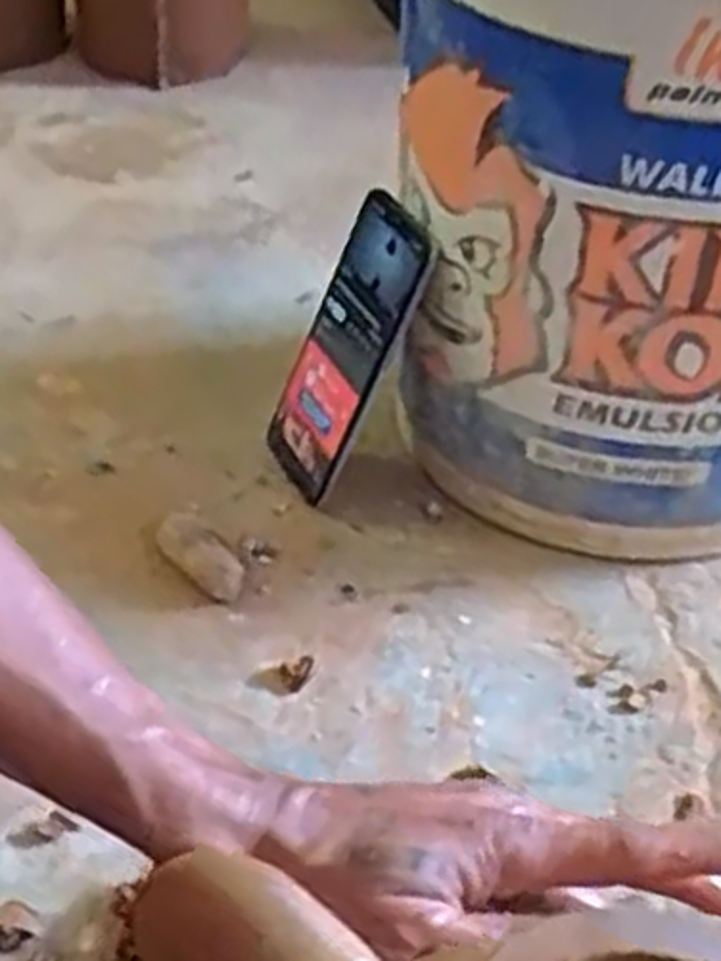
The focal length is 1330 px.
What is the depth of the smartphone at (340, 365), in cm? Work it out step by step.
Edges: (408, 210), (290, 485)
Physical size across the line of sight: about 16.4 cm
Size in the image = sqrt((408 - 290)^2 + (485 - 210)^2) = 299 px
Distance = focal length * physical size / size in the image = 1330 * 16.4 / 299 = 72.9 cm
